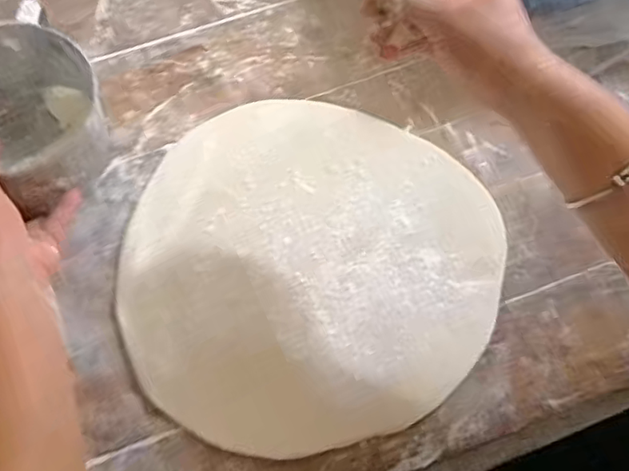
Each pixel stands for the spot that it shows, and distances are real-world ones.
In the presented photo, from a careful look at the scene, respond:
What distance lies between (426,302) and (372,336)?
5.5cm

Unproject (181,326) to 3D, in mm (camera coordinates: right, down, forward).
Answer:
(-111, 74, 503)

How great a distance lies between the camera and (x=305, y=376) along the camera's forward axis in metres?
0.501

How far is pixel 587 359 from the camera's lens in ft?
1.706

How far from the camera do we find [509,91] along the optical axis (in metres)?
0.370

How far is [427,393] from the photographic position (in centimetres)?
49.7

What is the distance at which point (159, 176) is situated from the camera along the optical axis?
22.04 inches

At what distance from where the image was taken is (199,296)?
51.4 cm

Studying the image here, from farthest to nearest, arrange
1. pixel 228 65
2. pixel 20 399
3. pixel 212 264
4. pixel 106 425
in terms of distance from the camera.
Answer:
pixel 228 65 → pixel 212 264 → pixel 106 425 → pixel 20 399

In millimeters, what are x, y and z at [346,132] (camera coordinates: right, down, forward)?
(30, -100, 587)

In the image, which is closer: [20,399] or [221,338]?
[20,399]

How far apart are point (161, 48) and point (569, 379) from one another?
0.496m

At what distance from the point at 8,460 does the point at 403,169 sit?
0.390 m

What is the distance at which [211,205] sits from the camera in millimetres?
549

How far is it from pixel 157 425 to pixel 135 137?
271 mm

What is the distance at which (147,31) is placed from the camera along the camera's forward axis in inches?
25.24

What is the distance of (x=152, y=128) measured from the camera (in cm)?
59.0

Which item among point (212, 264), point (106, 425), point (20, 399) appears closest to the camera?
point (20, 399)

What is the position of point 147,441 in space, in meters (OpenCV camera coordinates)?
(-0.129, 0.158, 0.472)

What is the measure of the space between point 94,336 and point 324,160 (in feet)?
0.843

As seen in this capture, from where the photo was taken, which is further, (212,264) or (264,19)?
(264,19)

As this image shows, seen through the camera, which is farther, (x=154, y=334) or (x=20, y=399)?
(x=154, y=334)

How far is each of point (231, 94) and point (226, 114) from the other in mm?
33
